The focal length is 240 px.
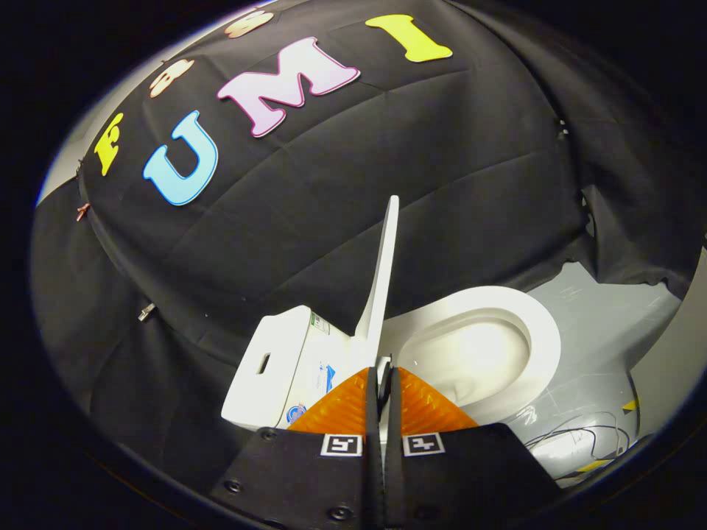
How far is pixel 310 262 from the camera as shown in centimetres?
78.6

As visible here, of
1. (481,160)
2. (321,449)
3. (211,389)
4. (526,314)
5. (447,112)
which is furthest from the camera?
(211,389)

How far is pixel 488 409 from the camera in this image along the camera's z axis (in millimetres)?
292

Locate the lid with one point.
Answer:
(383,272)

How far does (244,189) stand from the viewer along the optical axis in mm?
658

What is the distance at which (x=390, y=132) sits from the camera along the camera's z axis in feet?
1.872

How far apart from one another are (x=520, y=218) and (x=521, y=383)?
65.7 centimetres

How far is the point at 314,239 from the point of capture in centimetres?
74.5

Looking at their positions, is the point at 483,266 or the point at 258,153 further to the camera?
the point at 483,266

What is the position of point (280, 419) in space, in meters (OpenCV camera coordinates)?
(-0.134, 0.295, 0.315)

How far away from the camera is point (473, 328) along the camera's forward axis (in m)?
0.515

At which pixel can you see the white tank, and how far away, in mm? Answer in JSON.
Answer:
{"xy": [274, 364], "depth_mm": 449}

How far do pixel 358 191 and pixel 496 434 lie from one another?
690 mm

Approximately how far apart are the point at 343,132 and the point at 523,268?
2.851 feet

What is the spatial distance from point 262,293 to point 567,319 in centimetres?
112.5

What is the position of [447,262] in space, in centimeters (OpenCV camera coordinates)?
(32.0, -1.2, 78.4)

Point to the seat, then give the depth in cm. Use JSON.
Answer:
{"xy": [539, 331], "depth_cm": 33.6}

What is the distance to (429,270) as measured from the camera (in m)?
0.800

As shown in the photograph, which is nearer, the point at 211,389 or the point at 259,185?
the point at 259,185

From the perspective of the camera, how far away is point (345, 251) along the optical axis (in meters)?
0.766
